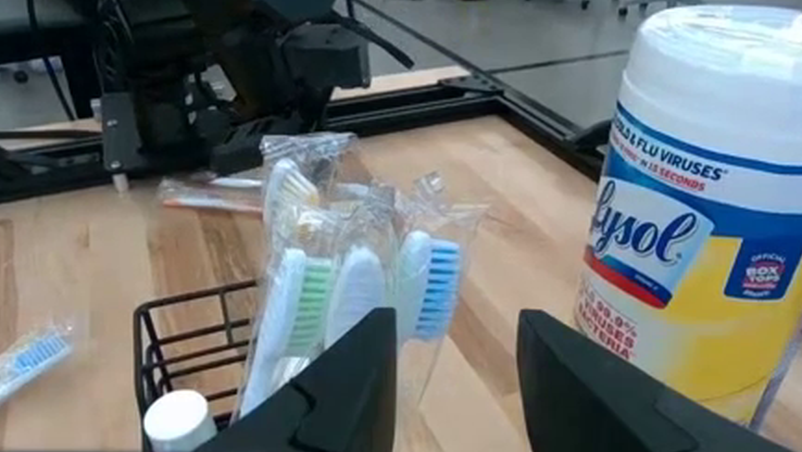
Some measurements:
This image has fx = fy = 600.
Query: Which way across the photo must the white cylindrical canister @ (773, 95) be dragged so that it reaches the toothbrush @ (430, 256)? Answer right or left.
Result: left
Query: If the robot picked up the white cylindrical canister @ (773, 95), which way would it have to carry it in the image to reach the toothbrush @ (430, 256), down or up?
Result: down
